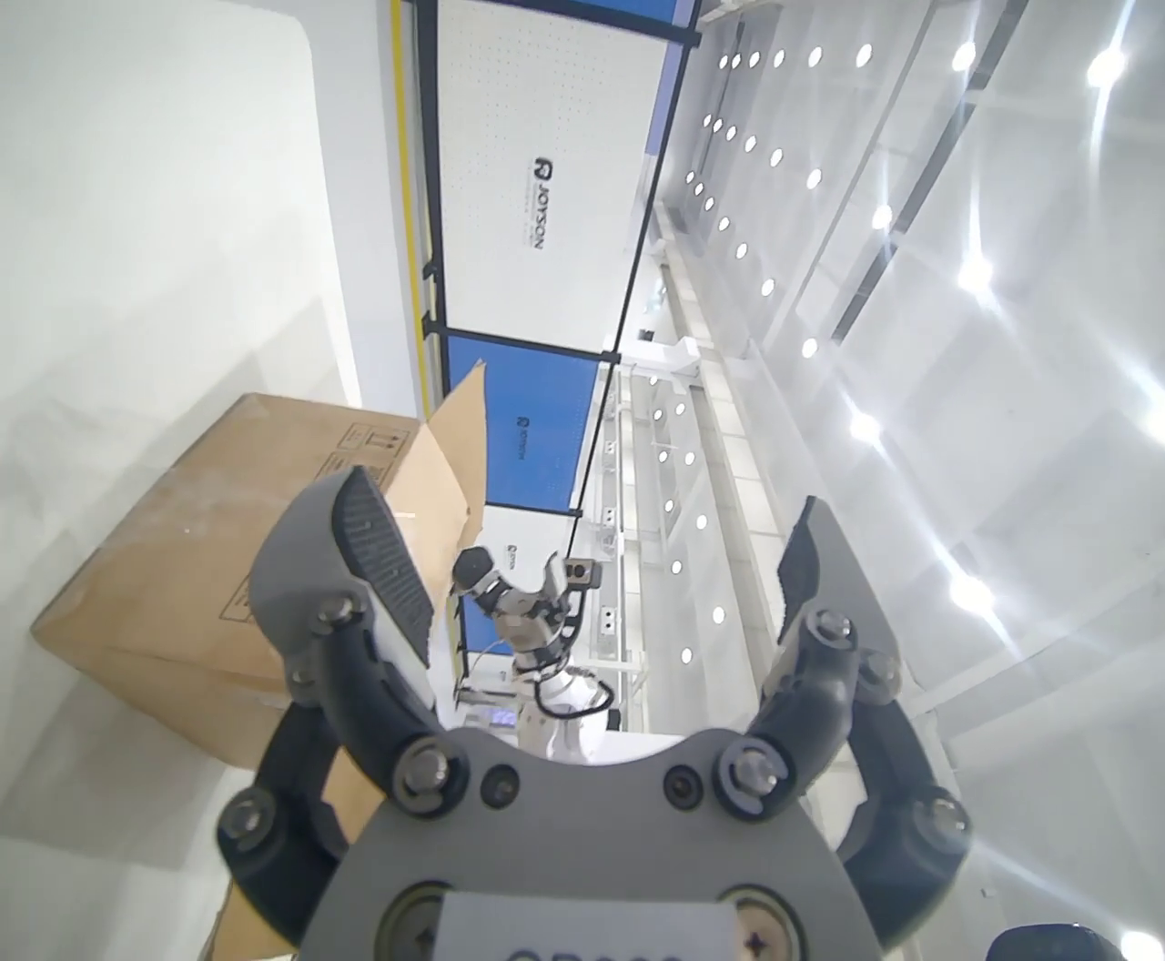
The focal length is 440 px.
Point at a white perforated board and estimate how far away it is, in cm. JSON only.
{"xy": [528, 85], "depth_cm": 179.5}
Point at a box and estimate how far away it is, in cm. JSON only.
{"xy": [156, 619], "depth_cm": 22.8}
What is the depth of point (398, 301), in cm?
214.3
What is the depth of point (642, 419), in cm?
734.0
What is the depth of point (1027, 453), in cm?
318.2
